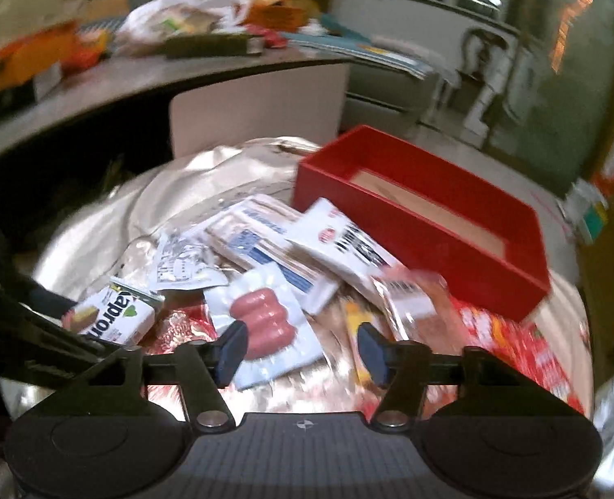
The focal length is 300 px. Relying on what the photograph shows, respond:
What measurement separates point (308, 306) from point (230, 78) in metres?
0.373

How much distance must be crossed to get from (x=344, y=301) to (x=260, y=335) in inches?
3.24

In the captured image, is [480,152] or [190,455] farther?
[480,152]

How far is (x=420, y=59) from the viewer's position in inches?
40.72

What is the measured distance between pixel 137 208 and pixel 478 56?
310.2 cm

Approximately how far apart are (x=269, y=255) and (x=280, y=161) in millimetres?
208

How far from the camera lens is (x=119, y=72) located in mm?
387

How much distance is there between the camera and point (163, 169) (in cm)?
37.8

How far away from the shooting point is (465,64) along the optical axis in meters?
2.217

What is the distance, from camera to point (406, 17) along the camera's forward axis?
7.421ft

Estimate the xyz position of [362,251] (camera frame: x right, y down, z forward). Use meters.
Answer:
(0.050, 0.002, 0.275)

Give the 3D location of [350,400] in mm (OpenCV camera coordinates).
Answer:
(32, 112, 205)

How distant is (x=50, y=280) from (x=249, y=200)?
0.236 meters

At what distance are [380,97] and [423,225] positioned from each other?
75.0 cm

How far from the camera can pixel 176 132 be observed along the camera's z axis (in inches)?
14.95

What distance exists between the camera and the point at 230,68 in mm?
403

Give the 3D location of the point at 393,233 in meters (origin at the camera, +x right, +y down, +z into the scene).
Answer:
(0.084, -0.016, 0.288)

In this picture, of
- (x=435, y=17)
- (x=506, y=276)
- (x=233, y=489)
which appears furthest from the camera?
(x=435, y=17)

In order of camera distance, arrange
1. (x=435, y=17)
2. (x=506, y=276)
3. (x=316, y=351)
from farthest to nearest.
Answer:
(x=435, y=17) → (x=506, y=276) → (x=316, y=351)

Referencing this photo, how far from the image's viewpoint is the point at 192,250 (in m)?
0.265

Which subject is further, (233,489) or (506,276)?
(506,276)

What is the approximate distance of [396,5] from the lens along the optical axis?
2232 mm

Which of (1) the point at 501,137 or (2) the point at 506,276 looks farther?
(1) the point at 501,137
